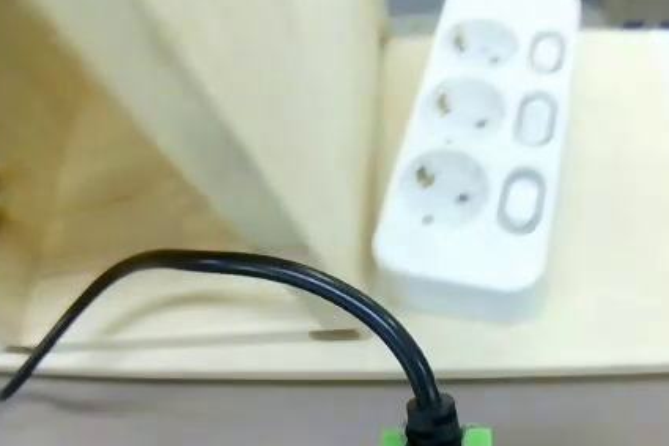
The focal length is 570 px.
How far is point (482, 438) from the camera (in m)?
0.131
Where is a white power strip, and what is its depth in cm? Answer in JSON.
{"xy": [463, 234], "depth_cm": 22.1}
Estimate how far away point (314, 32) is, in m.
0.175
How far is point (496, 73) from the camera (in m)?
0.248
